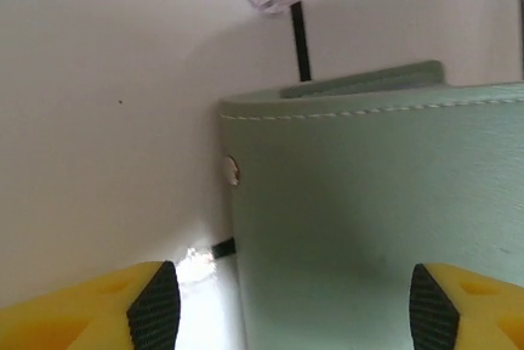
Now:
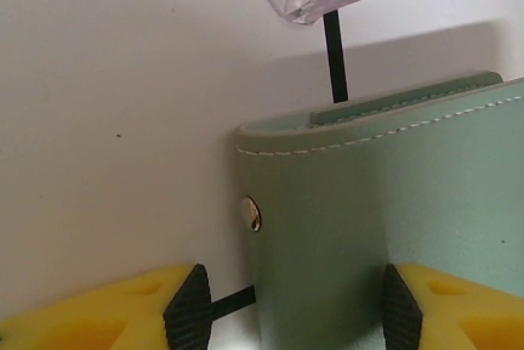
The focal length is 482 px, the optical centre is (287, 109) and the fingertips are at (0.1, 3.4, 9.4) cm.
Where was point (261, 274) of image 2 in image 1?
[240, 228]
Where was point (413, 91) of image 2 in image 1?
[370, 73]
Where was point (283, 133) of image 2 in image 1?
[259, 101]
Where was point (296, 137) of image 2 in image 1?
[272, 105]
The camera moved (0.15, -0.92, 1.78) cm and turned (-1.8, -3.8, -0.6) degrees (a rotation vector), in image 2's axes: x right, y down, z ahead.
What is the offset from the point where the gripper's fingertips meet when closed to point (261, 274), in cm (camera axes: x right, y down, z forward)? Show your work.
In image 1: (240, 228)
Lens distortion: small
Without the rotation = (240, 228) rotated by (1.8, 3.8, 0.6) degrees = (271, 211)
Disparity in y = 211 − 274 = -63 px
Pixels from centre = 211 − 109 = 102 px
Depth = (focal length × move down − pixels from centre × move ahead) / disparity = (482 × (-0.92) − 102 × 1.78) / (-63) = (-443.44 − 181.56) / (-63) = -625 / (-63) = 9.9 cm
Right of the camera = (x − centre x) × depth / focal length = (261 − 287) × 9.9 / 482 = -0.5 cm
Down from the camera = (y − centre y) × depth / focal length = (274 − 109) × 9.9 / 482 = 3.4 cm
From the fingertips = (right, down, depth) − fingertips = (-0.5, 3.4, 9.9) − (0.1, 3.4, 9.4) = (-0.6, 0.0, 0.5) cm
Is that point where the fingertips would close? yes
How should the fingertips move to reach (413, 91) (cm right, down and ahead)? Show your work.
In image 1: (370, 73)
Lens distortion: small
Without the rotation = (370, 73) rotated by (1.8, 3.8, 0.6) degrees = (404, 58)
Disparity in y = 58 − 91 = -33 px
Pixels from centre = 58 − 109 = -51 px
Depth = (focal length × move down − pixels from centre × move ahead) / disparity = (482 × (-0.92) − (-51) × 1.78) / (-33) = (-443.44 − (-90.78)) / (-33) = -352.66 / (-33) = 10.7 cm
Right of the camera = (x − centre x) × depth / focal length = (413 − 287) × 10.7 / 482 = 2.8 cm
Down from the camera = (y − centre y) × depth / focal length = (91 − 109) × 10.7 / 482 = -0.4 cm
From the fingertips = (right, down, depth) − fingertips = (2.8, -0.4, 10.7) − (0.1, 3.4, 9.4) = (2.7, -3.8, 1.3) cm
Is that point where the fingertips would close? no
